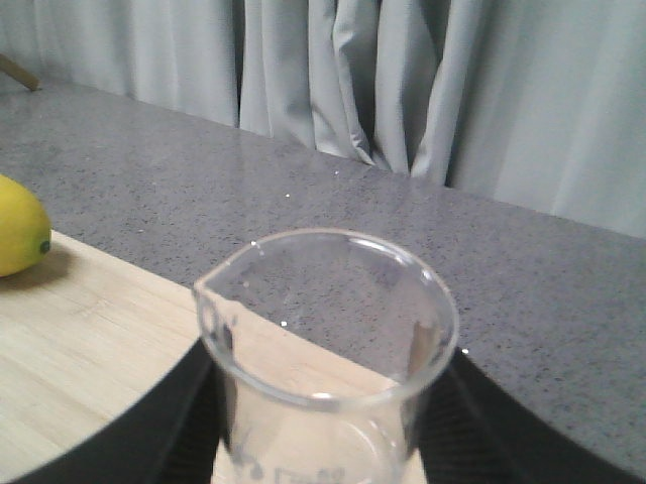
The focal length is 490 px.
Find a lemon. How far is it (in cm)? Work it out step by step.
Position in the image: (25, 227)
Edges: (25, 188), (25, 268)
Size in pixels = 268 - 188 = 80 px
Physical size ≈ 4.8 cm
Depth = focal length × physical size / size in pixels = 490 × 4.8 / 80 = 29.4 cm
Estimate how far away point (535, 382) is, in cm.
29.5
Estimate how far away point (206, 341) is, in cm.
9.3
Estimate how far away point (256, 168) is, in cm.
54.7
